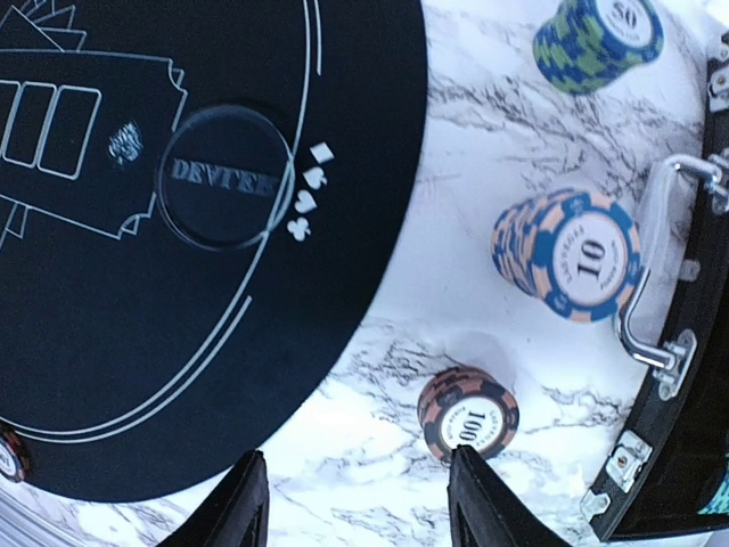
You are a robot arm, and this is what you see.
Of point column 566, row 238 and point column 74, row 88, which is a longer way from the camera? Point column 74, row 88.
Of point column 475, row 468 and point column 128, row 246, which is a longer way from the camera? Point column 128, row 246.
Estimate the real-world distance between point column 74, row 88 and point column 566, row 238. 9.0 inches.
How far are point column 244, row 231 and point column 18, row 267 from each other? 5.6 inches.
